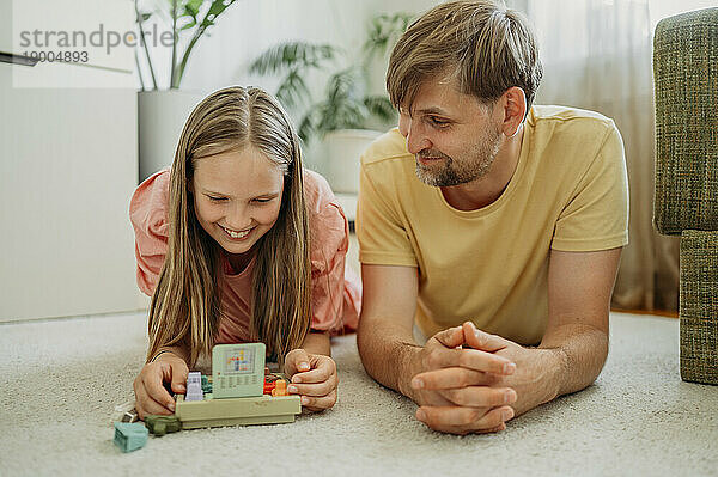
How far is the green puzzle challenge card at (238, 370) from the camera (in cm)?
83.8
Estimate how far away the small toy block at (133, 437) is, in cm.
75.9
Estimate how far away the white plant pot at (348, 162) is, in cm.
248.6
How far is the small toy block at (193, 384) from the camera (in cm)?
85.5
